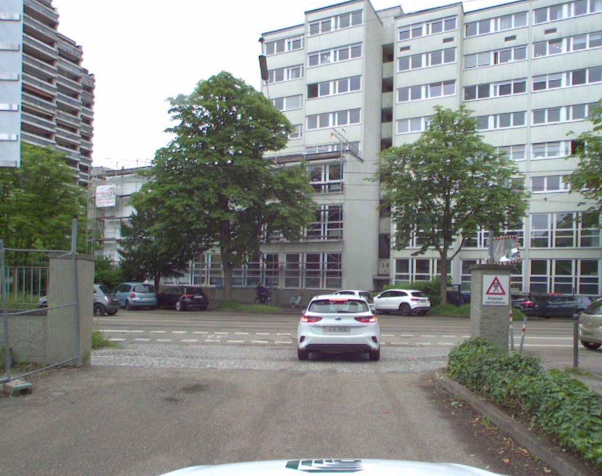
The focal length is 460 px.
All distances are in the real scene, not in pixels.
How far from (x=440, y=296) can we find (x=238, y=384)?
78.7 feet

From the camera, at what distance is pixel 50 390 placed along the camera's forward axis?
6470 mm

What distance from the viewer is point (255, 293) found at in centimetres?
3683

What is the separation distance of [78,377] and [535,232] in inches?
1508

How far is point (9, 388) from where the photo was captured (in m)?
6.11

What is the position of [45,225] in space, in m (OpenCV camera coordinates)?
(-16.42, -0.71, 30.73)

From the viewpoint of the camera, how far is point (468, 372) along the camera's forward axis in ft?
20.2

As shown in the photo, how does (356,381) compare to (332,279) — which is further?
(332,279)

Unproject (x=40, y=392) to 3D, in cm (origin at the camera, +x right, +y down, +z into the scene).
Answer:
(-355, 210, 630)

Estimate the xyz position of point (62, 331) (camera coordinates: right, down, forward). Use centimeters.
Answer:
(-412, 162, 807)

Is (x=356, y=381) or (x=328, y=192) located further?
(x=328, y=192)

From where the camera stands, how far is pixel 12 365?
7758 mm

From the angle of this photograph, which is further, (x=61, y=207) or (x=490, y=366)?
(x=61, y=207)

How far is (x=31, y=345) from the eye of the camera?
26.5 feet

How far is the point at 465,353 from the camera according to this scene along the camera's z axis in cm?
716

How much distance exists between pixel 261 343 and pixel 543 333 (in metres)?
10.8

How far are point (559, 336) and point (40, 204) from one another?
94.6 feet

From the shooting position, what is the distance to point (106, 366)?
28.4 ft

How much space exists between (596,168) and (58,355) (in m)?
32.5

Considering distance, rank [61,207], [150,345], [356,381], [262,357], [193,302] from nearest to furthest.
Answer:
1. [356,381]
2. [262,357]
3. [150,345]
4. [193,302]
5. [61,207]

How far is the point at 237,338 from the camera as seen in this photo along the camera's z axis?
14330mm

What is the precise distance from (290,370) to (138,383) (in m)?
2.74

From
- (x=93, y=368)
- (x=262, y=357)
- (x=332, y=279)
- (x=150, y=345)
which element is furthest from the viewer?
(x=332, y=279)
